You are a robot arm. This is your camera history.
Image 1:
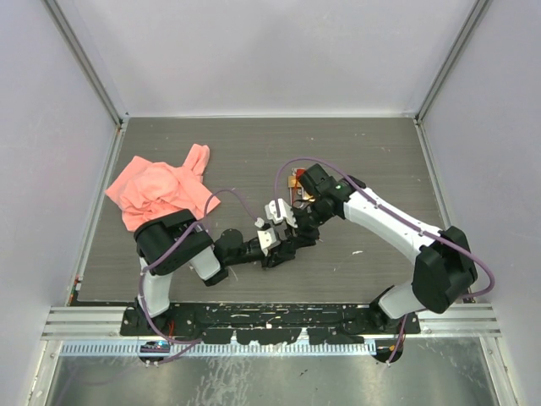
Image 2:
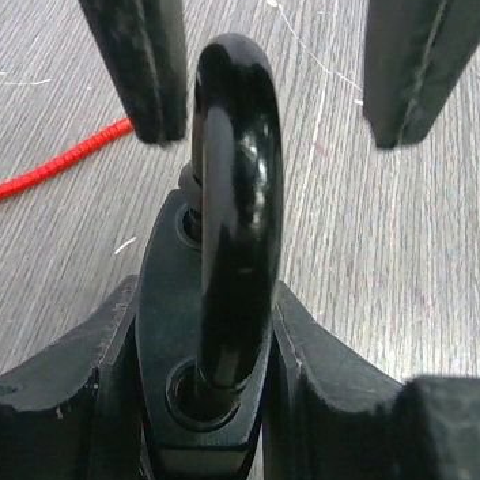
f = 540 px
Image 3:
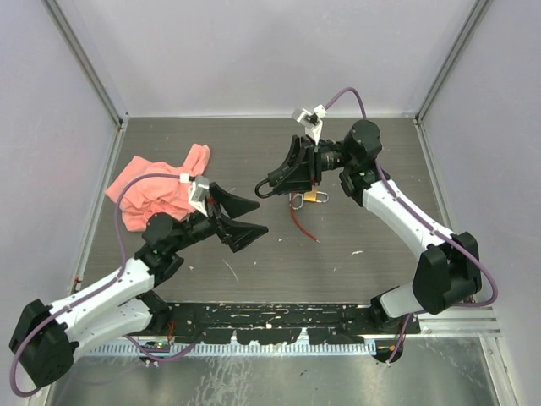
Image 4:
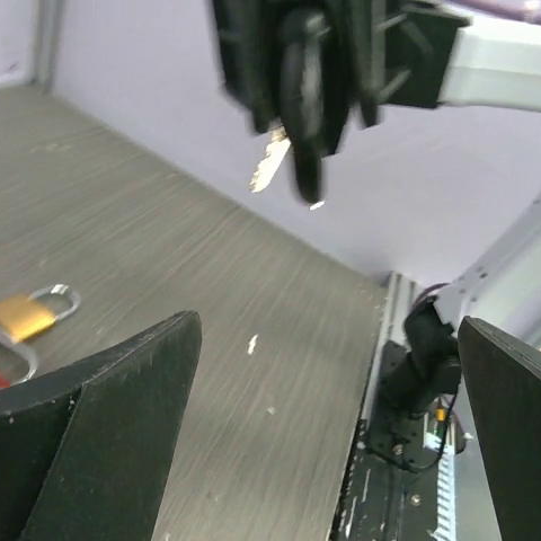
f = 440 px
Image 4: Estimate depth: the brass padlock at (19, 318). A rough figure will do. The depth is 40cm.
